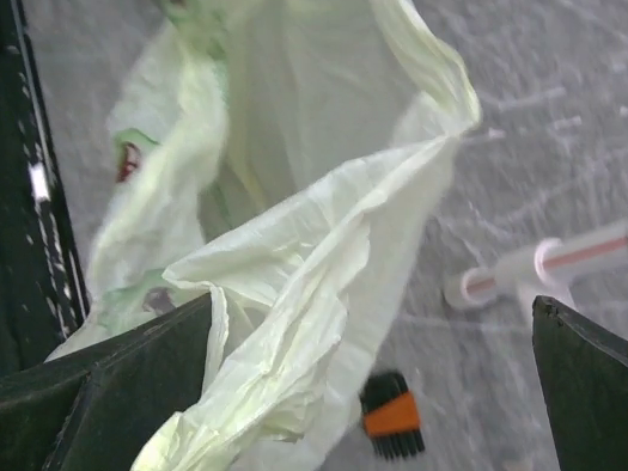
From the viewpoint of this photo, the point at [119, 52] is 50 cm away.
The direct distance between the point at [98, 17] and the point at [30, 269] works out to 23 cm.
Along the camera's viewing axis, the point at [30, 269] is 44 cm out.
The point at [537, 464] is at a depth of 47 cm.
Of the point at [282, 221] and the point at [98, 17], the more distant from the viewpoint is the point at [98, 17].
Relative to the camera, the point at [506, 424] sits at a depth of 48 cm.
